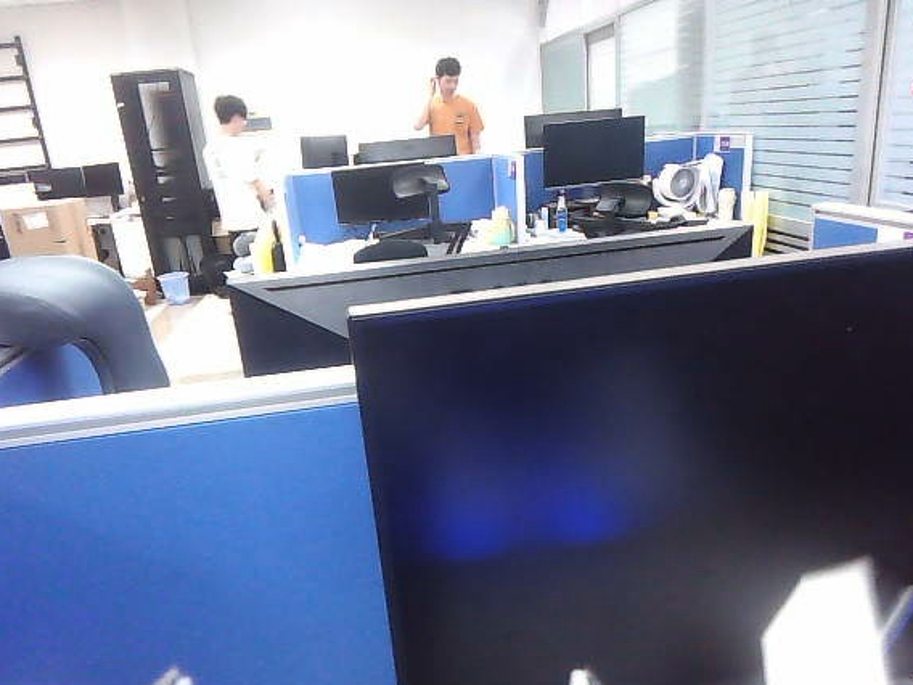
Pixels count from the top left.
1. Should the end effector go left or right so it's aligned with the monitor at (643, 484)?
right
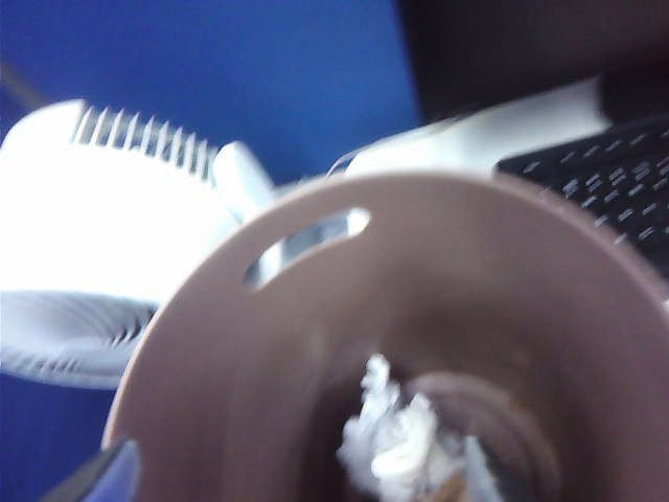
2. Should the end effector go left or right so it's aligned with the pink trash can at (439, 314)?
right
